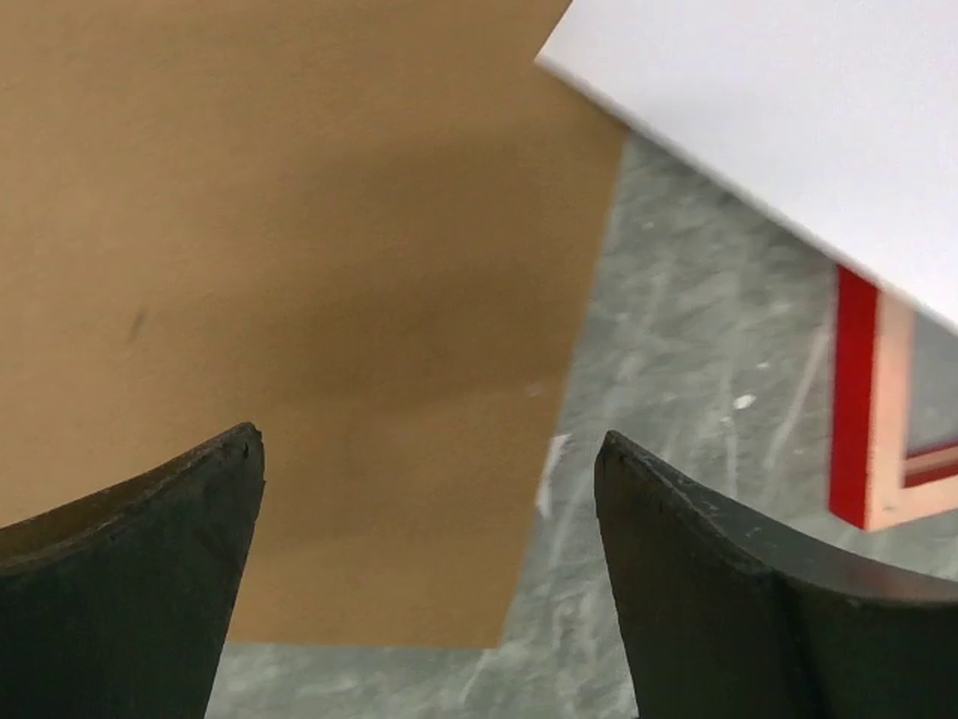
Taken left-right from the claw, the white sheet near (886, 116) is located 13 centimeters to the right.
